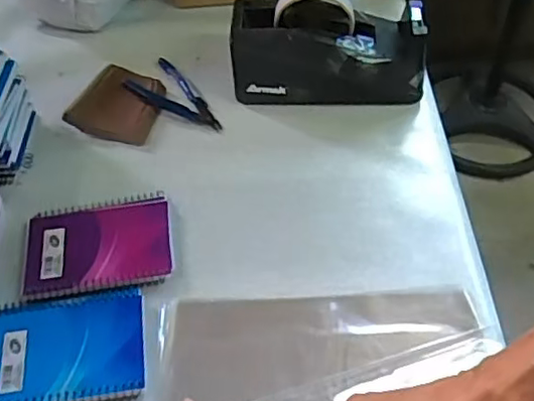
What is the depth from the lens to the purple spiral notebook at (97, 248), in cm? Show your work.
Edge pixels: (24, 262), (171, 239)
Physical span across the view ≈ 13.8 cm
Span in the image = √((171 - 24)² + (262 - 239)²) = 149 px
Focal length ≈ 610 px
Depth = focal length · physical span / span in the image = 610 · 13.8 / 149 = 56.5 cm
